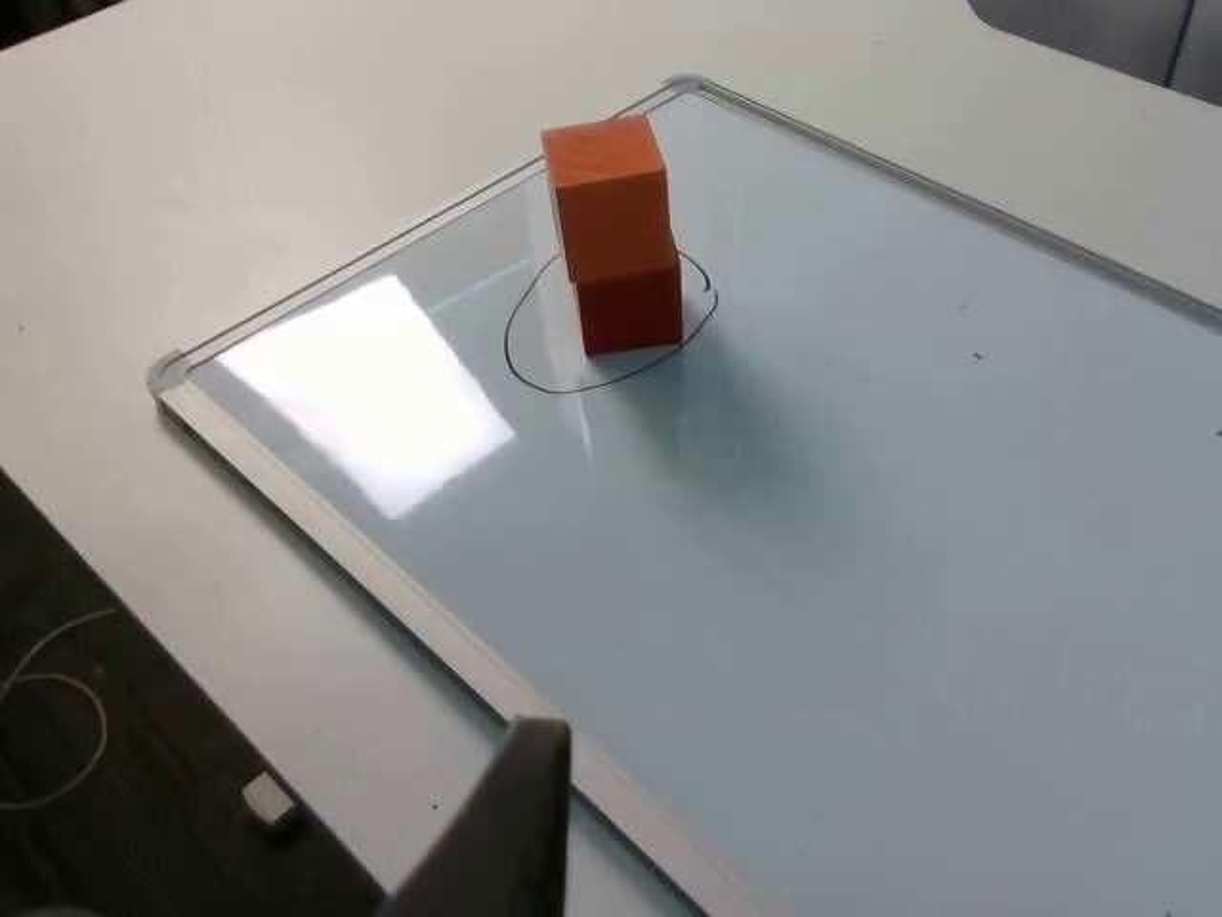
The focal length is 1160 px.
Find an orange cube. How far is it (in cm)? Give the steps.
Position in the image: (608, 191)
Edges: (597, 123), (625, 273)
Span in the image = sqrt((625 - 597)^2 + (273 - 123)^2) = 153 px
Real span: about 6.8 cm
Distance = focal length * real span / span in the image = 1160 * 6.8 / 153 = 51.6 cm
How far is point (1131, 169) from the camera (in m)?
0.675
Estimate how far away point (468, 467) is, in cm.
52.8
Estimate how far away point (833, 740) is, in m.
0.421
